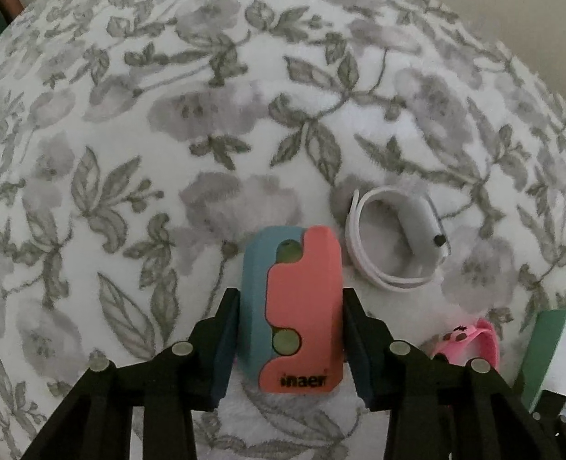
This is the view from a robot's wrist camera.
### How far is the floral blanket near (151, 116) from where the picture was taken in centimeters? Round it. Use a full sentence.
The z-distance from the camera to the floral blanket near (151, 116) is 16 cm.

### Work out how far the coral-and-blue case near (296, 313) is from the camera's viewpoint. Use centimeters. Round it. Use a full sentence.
The camera sees the coral-and-blue case near (296, 313) at a depth of 10 cm.

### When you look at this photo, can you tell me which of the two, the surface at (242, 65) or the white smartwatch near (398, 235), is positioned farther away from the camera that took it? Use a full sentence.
Seen from the camera, of the surface at (242, 65) and the white smartwatch near (398, 235) the further one is the surface at (242, 65).

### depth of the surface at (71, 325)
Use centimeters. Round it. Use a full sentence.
Measured from the camera, the surface at (71, 325) is 13 cm away.

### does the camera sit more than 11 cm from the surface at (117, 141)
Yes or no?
Yes

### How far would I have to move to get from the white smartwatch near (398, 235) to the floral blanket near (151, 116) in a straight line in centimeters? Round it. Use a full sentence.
The distance of the white smartwatch near (398, 235) from the floral blanket near (151, 116) is about 17 cm.

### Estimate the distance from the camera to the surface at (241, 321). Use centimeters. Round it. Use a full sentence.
Seen from the camera, the surface at (241, 321) lies at a depth of 11 cm.

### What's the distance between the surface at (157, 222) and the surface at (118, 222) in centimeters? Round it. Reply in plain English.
Straight-line distance, the surface at (157, 222) to the surface at (118, 222): 3 cm.

